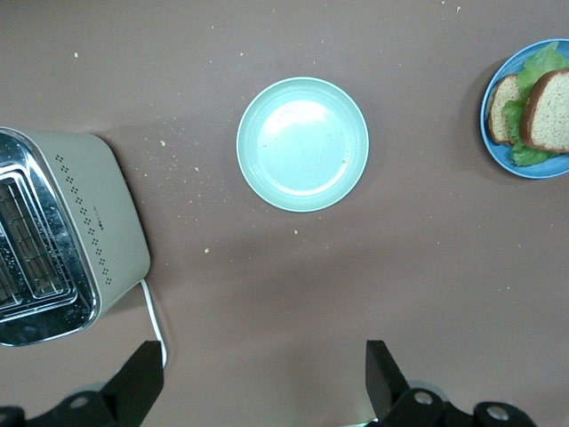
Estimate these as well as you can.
**Question:** If you cut the photo in half but wanted to keep the toaster, which half would you throw away, right or left?
**Answer:** right

**Question:** Suppose you trimmed away the left half of the picture. Would most of the toaster remain?
**Answer:** no

